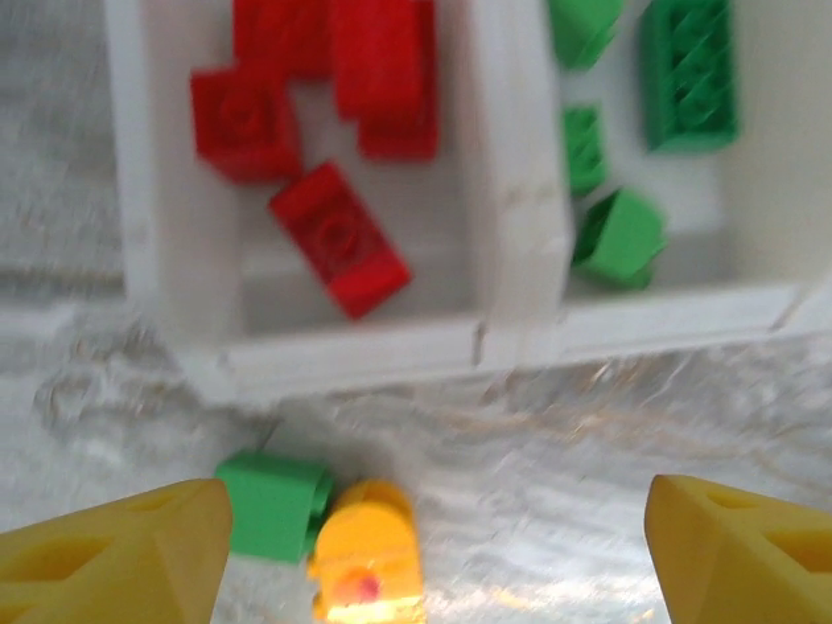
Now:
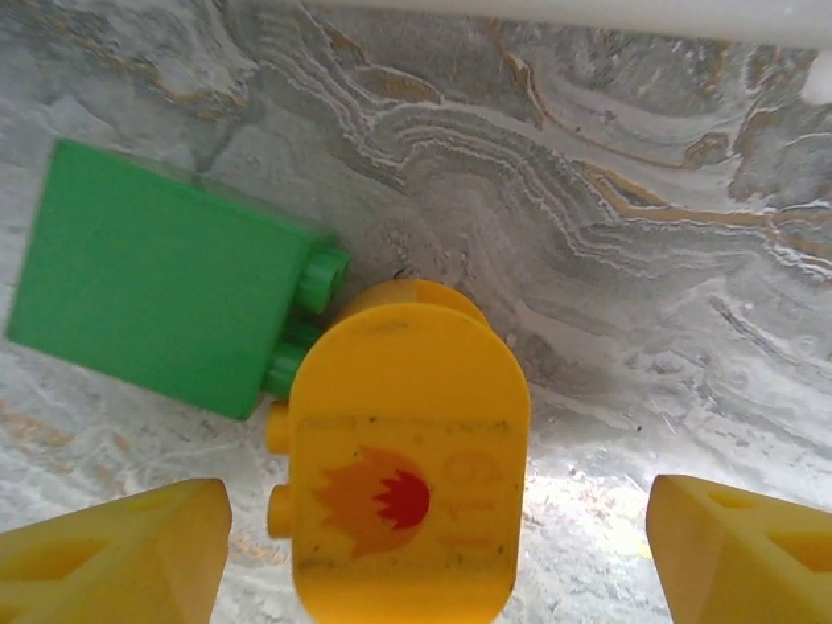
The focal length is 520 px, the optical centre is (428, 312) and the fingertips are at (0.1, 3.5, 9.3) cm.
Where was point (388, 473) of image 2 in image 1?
[361, 577]
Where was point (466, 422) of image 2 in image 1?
[389, 549]
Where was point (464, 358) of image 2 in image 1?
[383, 523]
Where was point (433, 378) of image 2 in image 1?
[372, 533]
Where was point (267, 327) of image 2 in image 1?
[302, 527]
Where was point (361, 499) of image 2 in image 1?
[352, 590]
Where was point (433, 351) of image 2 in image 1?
[370, 522]
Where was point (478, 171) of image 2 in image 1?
[389, 423]
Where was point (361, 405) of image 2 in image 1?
[345, 550]
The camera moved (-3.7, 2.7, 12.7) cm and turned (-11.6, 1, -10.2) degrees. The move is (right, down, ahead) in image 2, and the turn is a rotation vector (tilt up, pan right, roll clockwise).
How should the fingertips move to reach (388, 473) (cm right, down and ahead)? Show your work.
Same point in image 1: (361, 577)
Lens distortion: too large to triangulate
Estimated depth ≈ 8.3 cm
Right of the camera = (x - centre x) × depth / focal length = (388 - 428) × 8.3 / 520 = -0.6 cm
Down from the camera = (y - centre y) × depth / focal length = (473 - 312) × 8.3 / 520 = 2.6 cm
Offset = (right, down, depth) - fingertips = (-0.6, 2.6, 8.3) - (0.1, 3.5, 9.3) = (-0.7, -0.9, -1.0) cm
Between the fingers? maybe
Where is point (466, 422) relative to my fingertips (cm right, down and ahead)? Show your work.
Same point in image 1: (389, 549)
Lens distortion: small
With the camera's turn undone = (389, 549) rotated by (11.6, -1, 10.2) degrees = (353, 421)
Shift in x = 353 - 466 = -113 px
Pixels from centre = 353 - 428 = -75 px
Depth = (focal length × move right - pixels from centre × move ahead) / shift = (520 × (-3.7) - (-75) × 12.7) / (-113) = (-1924 - (-952.5)) / (-113) = -971.5 / (-113) = 8.6 cm
Right of the camera = (x - centre x) × depth / focal length = (466 - 428) × 8.6 / 520 = 0.6 cm
Down from the camera = (y - centre y) × depth / focal length = (422 - 312) × 8.6 / 520 = 1.8 cm
Offset = (right, down, depth) - fingertips = (0.6, 1.8, 8.6) - (0.1, 3.5, 9.3) = (0.5, -1.7, -0.7) cm
Between the fingers? no
